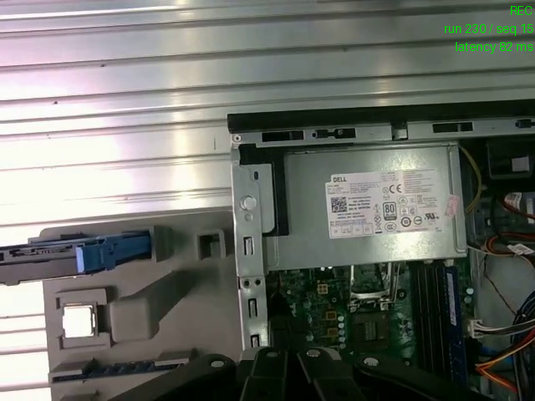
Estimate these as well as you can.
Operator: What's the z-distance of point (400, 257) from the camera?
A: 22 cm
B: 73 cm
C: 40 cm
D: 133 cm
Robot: A: 22 cm
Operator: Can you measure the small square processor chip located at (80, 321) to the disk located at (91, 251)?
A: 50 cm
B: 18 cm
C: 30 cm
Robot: B: 18 cm
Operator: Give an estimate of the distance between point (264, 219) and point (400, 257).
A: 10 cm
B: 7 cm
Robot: A: 10 cm
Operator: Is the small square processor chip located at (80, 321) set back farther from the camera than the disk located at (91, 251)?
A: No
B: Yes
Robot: B: Yes
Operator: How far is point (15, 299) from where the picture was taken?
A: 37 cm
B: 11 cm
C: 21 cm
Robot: A: 37 cm
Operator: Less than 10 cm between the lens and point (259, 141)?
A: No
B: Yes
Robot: A: No
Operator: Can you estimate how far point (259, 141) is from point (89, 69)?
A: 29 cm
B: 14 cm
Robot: A: 29 cm
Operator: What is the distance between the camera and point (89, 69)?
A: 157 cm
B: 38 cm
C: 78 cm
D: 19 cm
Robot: B: 38 cm
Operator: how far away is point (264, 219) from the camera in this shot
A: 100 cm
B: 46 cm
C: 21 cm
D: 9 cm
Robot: C: 21 cm
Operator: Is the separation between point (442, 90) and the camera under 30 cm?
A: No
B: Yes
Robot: A: No
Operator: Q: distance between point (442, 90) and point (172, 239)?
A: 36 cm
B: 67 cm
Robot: A: 36 cm
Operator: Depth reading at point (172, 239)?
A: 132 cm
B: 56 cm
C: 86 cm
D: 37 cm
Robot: D: 37 cm
